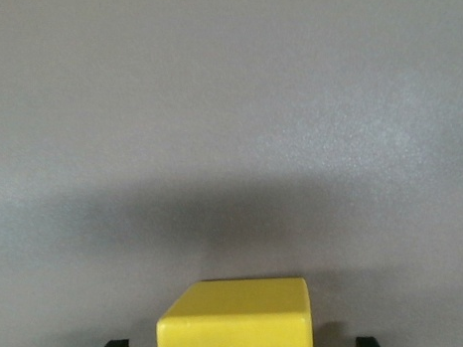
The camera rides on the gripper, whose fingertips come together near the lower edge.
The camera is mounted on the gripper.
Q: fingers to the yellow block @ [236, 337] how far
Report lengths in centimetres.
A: 4.4 centimetres
